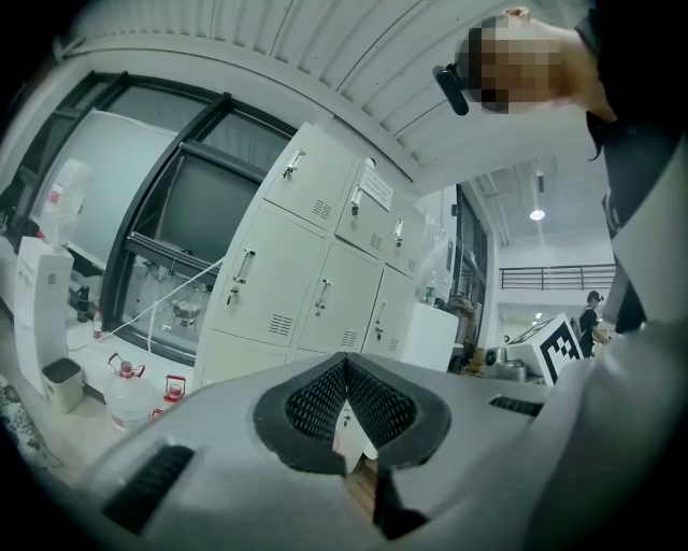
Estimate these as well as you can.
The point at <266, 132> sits one hundred twenty-four centimetres from the camera.
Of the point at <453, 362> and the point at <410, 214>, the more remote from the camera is the point at <453, 362>.
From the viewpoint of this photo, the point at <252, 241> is forty-eight centimetres away.
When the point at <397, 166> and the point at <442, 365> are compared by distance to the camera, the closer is the point at <442, 365>.
